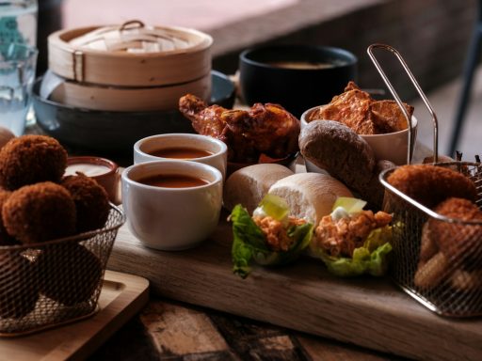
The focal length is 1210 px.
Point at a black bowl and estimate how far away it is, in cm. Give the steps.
Pixel: (116, 122)
Endpoints: (44, 130), (231, 107)
Size in the image = sqrt((231 - 44)^2 + (130 - 107)^2) = 188 px
True size: about 18.2 cm
Depth = focal length * true size / size in the image = 1210 * 18.2 / 188 = 117.1 cm
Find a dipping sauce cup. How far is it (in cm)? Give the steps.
Pixel: (171, 202)
Endpoints: (122, 201), (220, 204)
Size in the image = sqrt((220 - 122)^2 + (204 - 201)^2) = 98 px
True size: about 7.6 cm
Depth = focal length * true size / size in the image = 1210 * 7.6 / 98 = 93.8 cm
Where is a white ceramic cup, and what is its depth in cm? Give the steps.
Pixel: (377, 143)
Endpoints: (301, 128), (414, 145)
Size in the image = sqrt((414 - 301)^2 + (145 - 128)^2) = 114 px
True size: about 9.5 cm
Depth = focal length * true size / size in the image = 1210 * 9.5 / 114 = 100.8 cm
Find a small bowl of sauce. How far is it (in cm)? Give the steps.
Pixel: (295, 75)
Endpoints: (239, 78), (356, 71)
Size in the image = sqrt((356 - 239)^2 + (78 - 71)^2) = 117 px
True size: about 12.1 cm
Depth = focal length * true size / size in the image = 1210 * 12.1 / 117 = 125.1 cm
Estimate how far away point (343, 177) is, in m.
0.978
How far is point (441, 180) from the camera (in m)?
0.880
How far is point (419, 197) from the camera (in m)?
0.880
